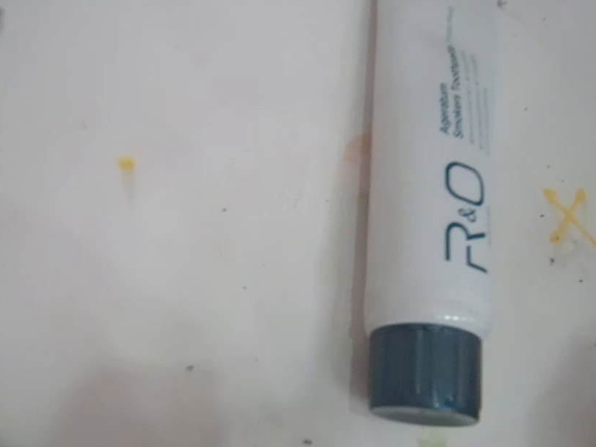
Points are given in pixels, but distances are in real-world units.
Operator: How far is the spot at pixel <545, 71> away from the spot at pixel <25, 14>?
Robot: About 17.6 centimetres.
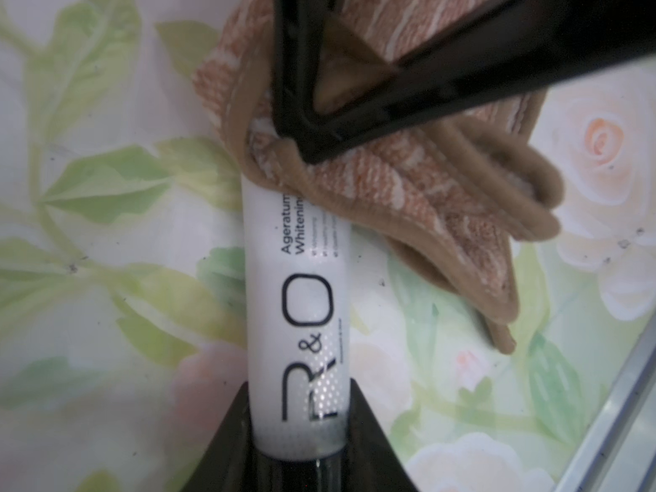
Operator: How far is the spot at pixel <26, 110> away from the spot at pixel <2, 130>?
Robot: About 0.9 centimetres.
